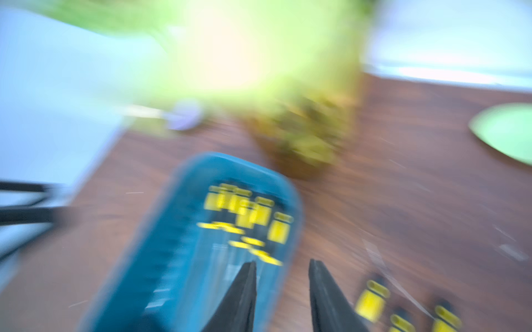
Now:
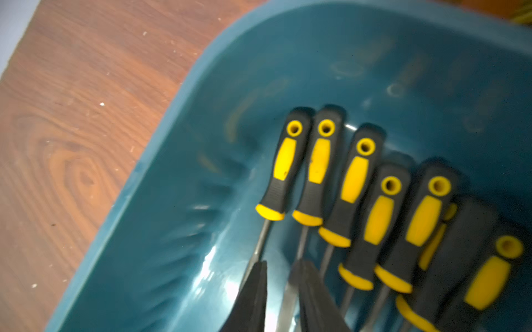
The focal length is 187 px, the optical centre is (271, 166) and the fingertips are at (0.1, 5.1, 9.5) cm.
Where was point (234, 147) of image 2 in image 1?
[190, 199]
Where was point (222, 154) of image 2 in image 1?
[187, 206]
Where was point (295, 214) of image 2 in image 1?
[215, 223]
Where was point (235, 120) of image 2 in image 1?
[191, 192]
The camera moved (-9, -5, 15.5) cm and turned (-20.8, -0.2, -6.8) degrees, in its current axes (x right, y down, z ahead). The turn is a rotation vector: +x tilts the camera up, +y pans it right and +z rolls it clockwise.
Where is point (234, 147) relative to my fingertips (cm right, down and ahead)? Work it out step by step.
Same point in image 1: (190, 199)
Lens distortion: small
With the camera's turn undone = (190, 199) rotated by (20.8, 0.2, 6.8) degrees = (191, 121)
Disparity in x = 191 − 234 = -43 px
Pixels from centre = 191 − 271 = -80 px
Depth = (focal length × move right − pixels from centre × move ahead) / disparity = (187 × (-9) − (-80) × 15.5) / (-43) = (-1683 − (-1240)) / (-43) = -443 / (-43) = 10.3 cm
Right of the camera = (x − centre x) × depth / focal length = (234 − 271) × 10.3 / 187 = -2.0 cm
Down from the camera = (y − centre y) × depth / focal length = (147 − 166) × 10.3 / 187 = -1.0 cm
From the fingertips = (right, down, depth) − fingertips = (-2.0, -1.0, 10.3) − (0.1, 5.1, 9.5) = (-2.1, -6.1, 0.8) cm
If I closed now, would that point be between the fingertips? no
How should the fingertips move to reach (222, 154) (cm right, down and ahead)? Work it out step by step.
Same point in image 1: (187, 206)
Lens distortion: small, but non-square pixels can throw off triangulation
Depth by eye ≈ 10.4 cm
Right of the camera = (x − centre x) × depth / focal length = (222 − 271) × 10.4 / 187 = -2.7 cm
Down from the camera = (y − centre y) × depth / focal length = (154 − 166) × 10.4 / 187 = -0.7 cm
From the fingertips = (right, down, depth) − fingertips = (-2.7, -0.7, 10.4) − (0.1, 5.1, 9.5) = (-2.8, -5.8, 0.9) cm
If I closed now, would that point be between the fingertips? no
